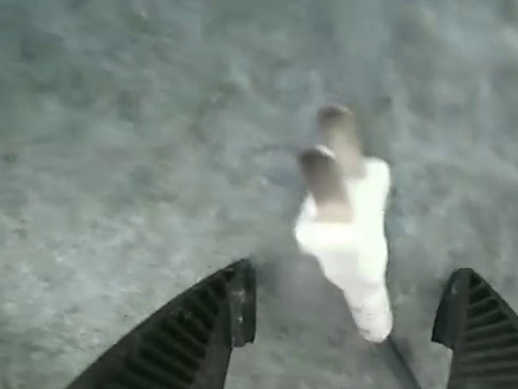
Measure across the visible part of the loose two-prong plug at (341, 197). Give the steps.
True size ≈ 4.0 cm
Edges: (340, 107), (344, 296)
Size in the image = sqrt((344 - 340)^2 + (296 - 107)^2) = 189 px
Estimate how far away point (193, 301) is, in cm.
10.7
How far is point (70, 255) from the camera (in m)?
0.117
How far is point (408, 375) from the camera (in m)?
0.133
